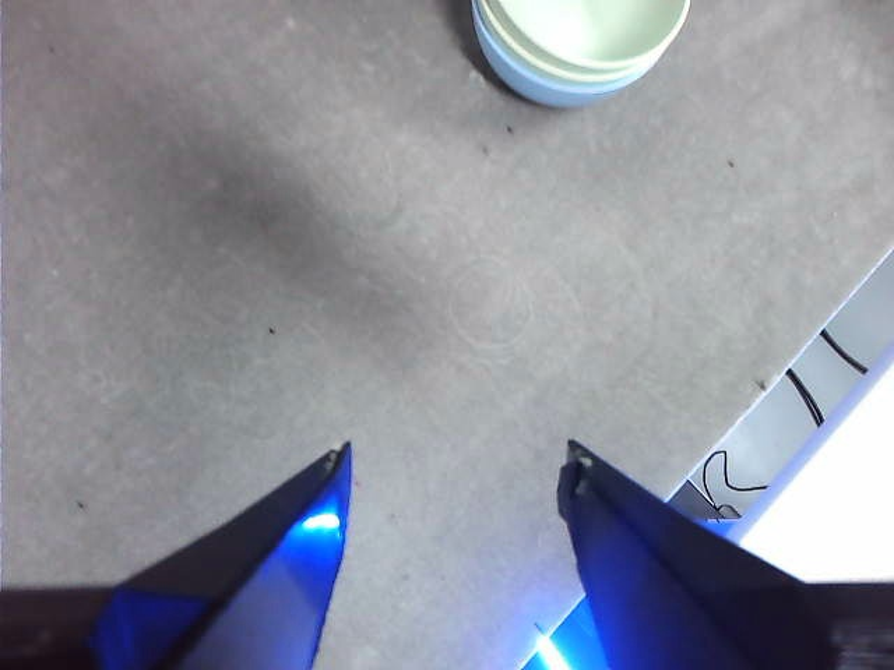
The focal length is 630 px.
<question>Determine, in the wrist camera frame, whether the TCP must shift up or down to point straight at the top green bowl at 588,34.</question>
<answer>up</answer>
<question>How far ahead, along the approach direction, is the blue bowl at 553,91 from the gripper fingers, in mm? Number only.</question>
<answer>348</answer>
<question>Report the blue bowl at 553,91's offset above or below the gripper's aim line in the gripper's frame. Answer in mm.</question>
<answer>76 up</answer>
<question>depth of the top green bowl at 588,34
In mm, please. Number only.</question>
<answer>483</answer>
